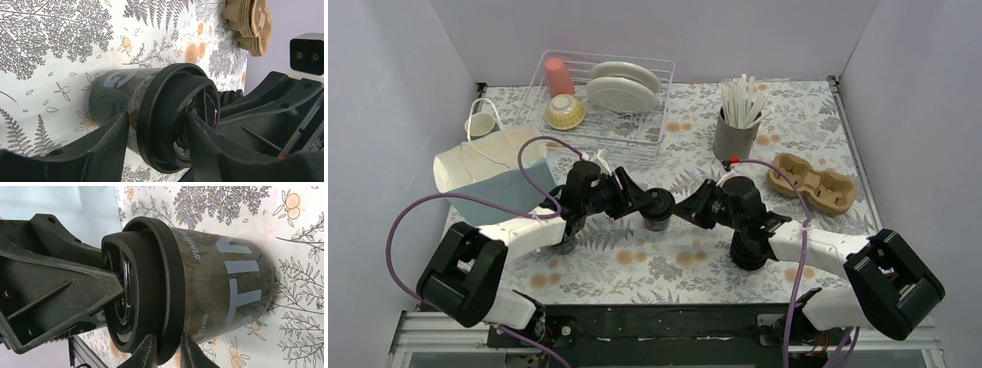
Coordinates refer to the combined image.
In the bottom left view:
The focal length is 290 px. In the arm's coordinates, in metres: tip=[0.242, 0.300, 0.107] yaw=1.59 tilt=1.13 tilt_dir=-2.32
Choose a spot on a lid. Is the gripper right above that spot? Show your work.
Lid: at (151, 284)
Spot straight below the gripper: (171, 341)
Error right in the image ≈ -0.003 m
Error up in the image ≈ 0.030 m
Image right, in the arm's axes = (cos(yaw), sin(yaw)) = (cos(1.59), sin(1.59)) = (-0.019, 1.000)
Image up, in the arm's axes = (-sin(yaw), cos(yaw)) = (-1.000, -0.019)
Move = error right × image right + error up × image up = -0.003 × (-0.019, 1.000) + 0.030 × (-1.000, -0.019) = (-0.030, -0.004) m
New position = tip + move = (0.242, 0.300) + (-0.030, -0.004) = (0.212, 0.296) m
Distance to move = √((-0.030)² + (-0.004)²) = 0.030 m
Lined up (within 0.02 m)? 0.030 ≥ 0.02, so no
